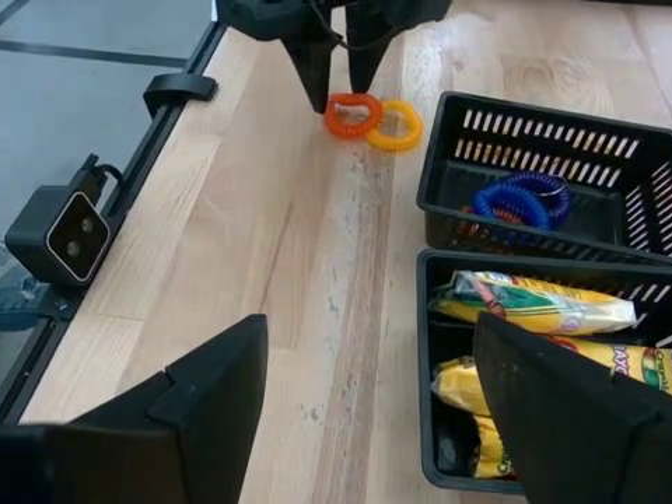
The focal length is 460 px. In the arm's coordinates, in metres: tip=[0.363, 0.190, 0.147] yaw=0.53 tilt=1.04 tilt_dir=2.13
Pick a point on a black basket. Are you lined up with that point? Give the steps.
Black basket: pixel (633, 223)
Spot straight below the gripper: (358, 477)
Offset right in the picture ~ 0.191 m
Offset up in the picture ~ 0.152 m
Picture right, in the arm's axes = (cos(yaw), sin(yaw)) = (cos(0.53), sin(0.53)) = (0.863, 0.506)
Picture up, in the arm's axes = (-sin(yaw), cos(yaw)) = (-0.506, 0.863)
Move = offset right * picture right + offset up * picture up = 0.191 * (0.863, 0.506) + 0.152 * (-0.506, 0.863) = (0.088, 0.228) m
Target = tip + move = (0.363, 0.190) + (0.088, 0.228) = (0.451, 0.418) m
Distance to move = sqrt(0.088**2 + 0.228**2) = 0.244 m
Lined up (within 0.02 m)? 0.244 >= 0.02, so no
